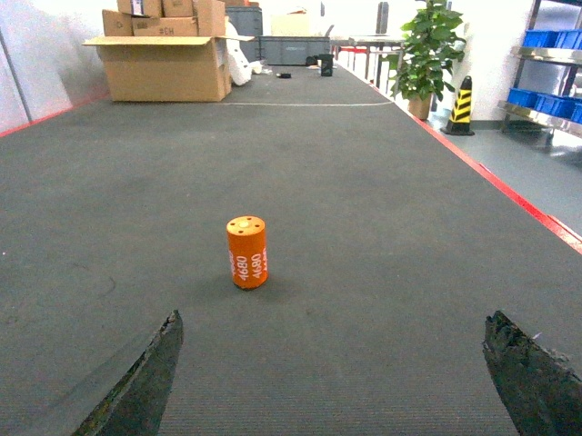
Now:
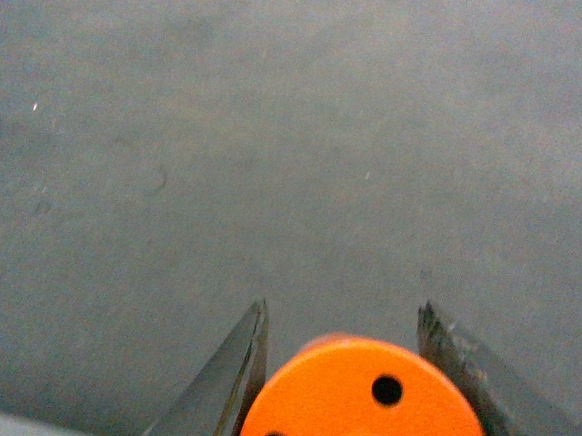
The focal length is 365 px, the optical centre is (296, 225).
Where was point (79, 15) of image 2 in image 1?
[39, 189]
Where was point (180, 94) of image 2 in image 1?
[123, 229]
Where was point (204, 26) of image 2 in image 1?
[141, 184]
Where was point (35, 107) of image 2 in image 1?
[4, 253]
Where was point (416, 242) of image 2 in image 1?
[301, 293]
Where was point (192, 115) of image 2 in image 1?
[133, 241]
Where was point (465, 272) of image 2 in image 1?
[336, 305]
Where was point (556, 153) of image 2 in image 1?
[397, 226]
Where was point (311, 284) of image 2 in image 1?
[227, 331]
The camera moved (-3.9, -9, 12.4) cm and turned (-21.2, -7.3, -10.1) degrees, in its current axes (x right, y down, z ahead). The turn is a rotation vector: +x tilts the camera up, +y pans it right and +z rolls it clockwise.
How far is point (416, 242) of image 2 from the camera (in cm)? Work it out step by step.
In image 1: (301, 293)
Lens distortion: small
With the camera's turn undone = (301, 293) rotated by (21.2, 7.3, 10.1) degrees = (348, 161)
Disparity in y = 161 - 242 = -81 px
Pixels from centre = 161 - 225 = -64 px
Depth = (focal length * move down - pixels from centre * move ahead) / disparity = (365 * (-9) - (-64) * 12.4) / (-81) = (-3285 - (-793.6)) / (-81) = -2491.4 / (-81) = 30.8 cm
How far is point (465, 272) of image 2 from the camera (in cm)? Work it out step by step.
In image 1: (336, 305)
Lens distortion: small
With the camera's turn undone = (336, 305) rotated by (21.2, 7.3, 10.1) degrees = (380, 179)
Disparity in y = 179 - 272 = -93 px
Pixels from centre = 179 - 225 = -46 px
Depth = (focal length * move down - pixels from centre * move ahead) / disparity = (365 * (-9) - (-46) * 12.4) / (-93) = (-3285 - (-570.4)) / (-93) = -2714.6 / (-93) = 29.2 cm
